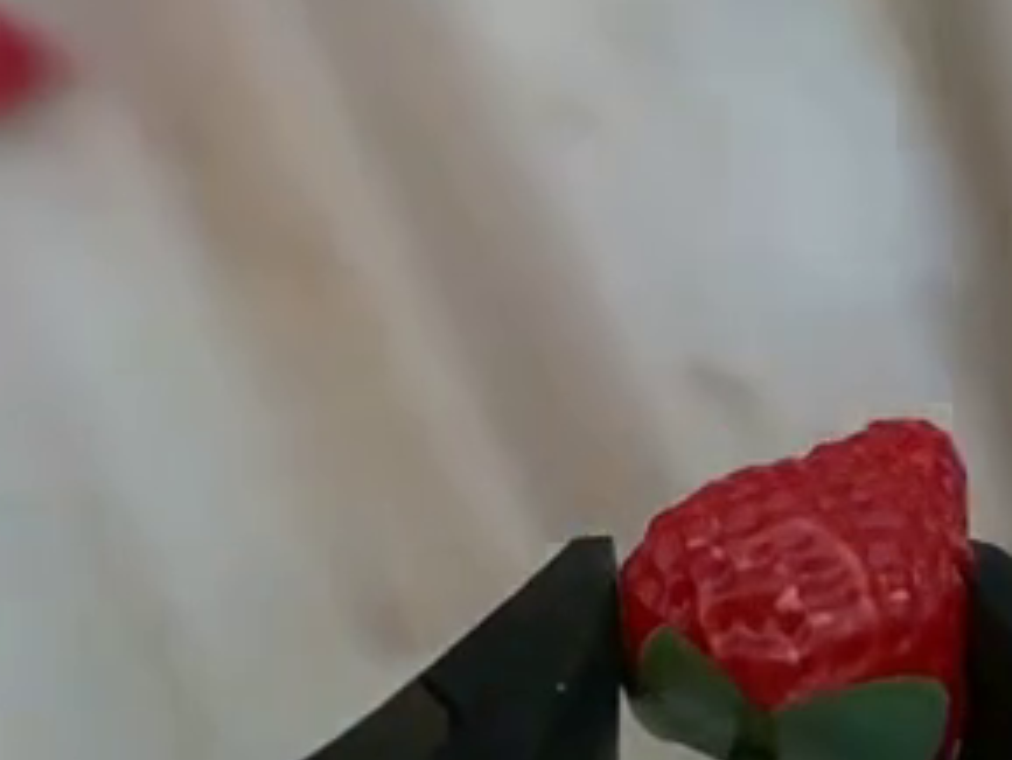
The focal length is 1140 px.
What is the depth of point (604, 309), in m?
0.276
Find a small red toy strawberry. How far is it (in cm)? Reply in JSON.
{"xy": [793, 583], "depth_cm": 8.9}
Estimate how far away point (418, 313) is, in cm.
27.5
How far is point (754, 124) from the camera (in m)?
0.278
